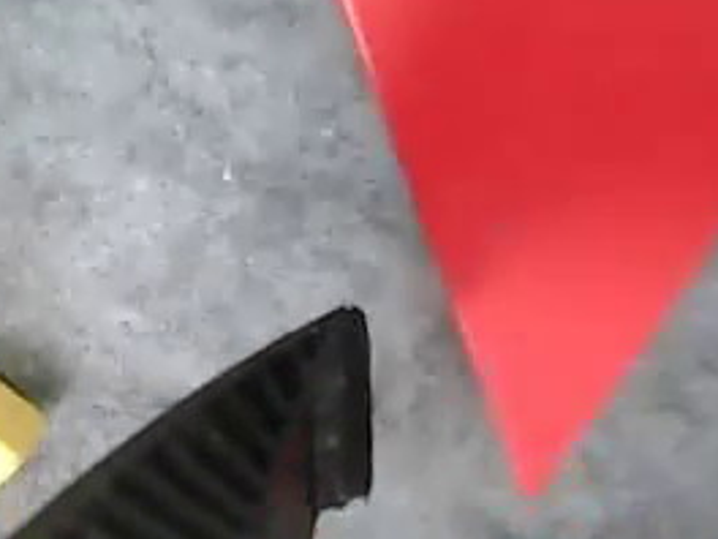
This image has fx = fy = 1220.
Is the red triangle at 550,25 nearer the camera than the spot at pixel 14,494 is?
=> Yes.
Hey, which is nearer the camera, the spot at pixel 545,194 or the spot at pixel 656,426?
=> That would be the spot at pixel 545,194.
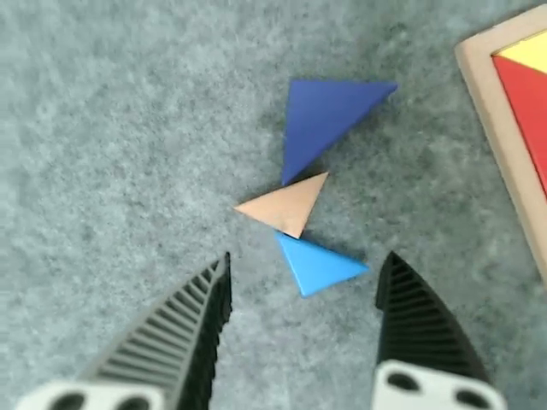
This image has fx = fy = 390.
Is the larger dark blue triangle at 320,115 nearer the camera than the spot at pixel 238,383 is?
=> Yes.
